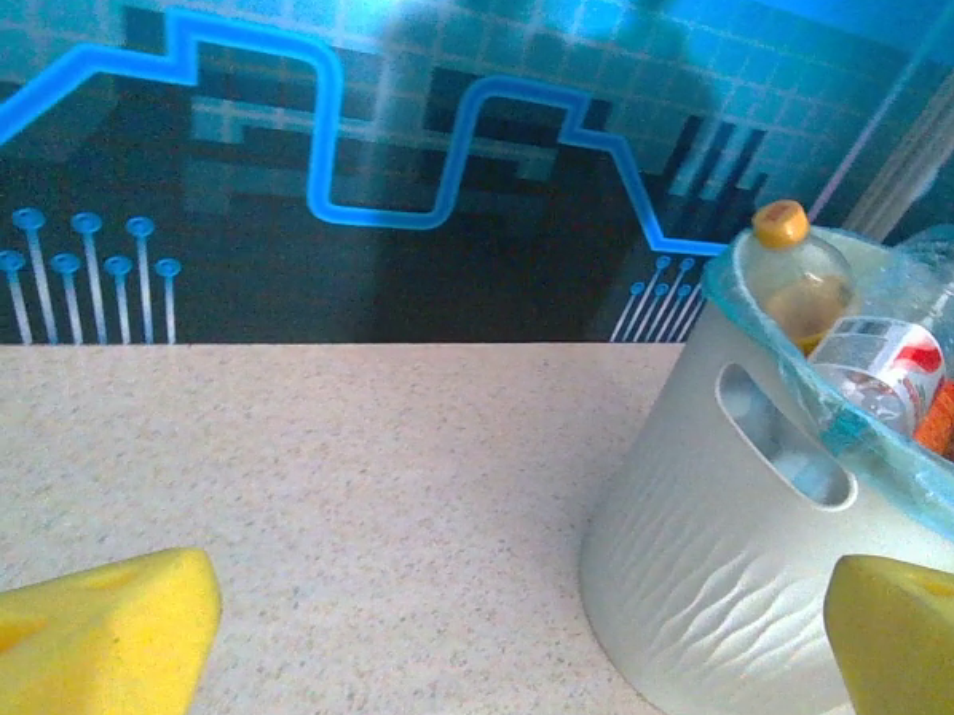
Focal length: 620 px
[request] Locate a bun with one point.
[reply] This photo doesn't show any bun.
